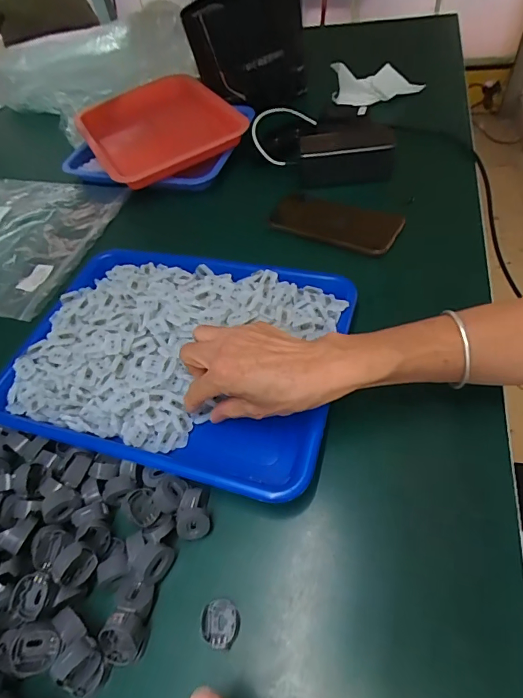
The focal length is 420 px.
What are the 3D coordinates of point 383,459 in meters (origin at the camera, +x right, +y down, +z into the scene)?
(0.102, 0.093, 0.352)

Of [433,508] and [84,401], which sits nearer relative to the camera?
[433,508]

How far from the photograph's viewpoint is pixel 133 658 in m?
0.285

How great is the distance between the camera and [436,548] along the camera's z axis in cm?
30.9

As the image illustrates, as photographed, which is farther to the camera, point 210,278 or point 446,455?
point 210,278

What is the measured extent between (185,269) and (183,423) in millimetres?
198

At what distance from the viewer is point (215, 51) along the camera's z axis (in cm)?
66.8

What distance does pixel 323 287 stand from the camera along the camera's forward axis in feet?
1.481

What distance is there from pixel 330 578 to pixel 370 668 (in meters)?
0.056

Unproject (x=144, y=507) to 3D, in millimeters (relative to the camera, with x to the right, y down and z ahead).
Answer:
(-93, 126, 332)

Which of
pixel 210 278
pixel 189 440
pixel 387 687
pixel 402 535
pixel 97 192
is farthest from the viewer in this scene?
pixel 97 192

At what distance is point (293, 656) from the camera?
28.0 cm

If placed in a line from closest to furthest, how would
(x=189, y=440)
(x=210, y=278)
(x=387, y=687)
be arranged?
(x=387, y=687) → (x=189, y=440) → (x=210, y=278)

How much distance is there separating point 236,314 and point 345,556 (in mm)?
230

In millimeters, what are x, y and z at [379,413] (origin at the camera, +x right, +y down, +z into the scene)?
(103, 56, 363)

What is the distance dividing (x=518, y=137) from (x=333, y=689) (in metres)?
2.017

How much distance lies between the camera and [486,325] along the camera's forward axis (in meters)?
0.312

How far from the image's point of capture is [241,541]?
1.061ft

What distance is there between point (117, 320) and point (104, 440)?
0.411ft

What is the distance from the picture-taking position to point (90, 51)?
832mm

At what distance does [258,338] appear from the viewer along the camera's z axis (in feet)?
1.114

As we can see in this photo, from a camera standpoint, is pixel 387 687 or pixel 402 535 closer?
pixel 387 687

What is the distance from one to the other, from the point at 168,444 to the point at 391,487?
7.68 inches
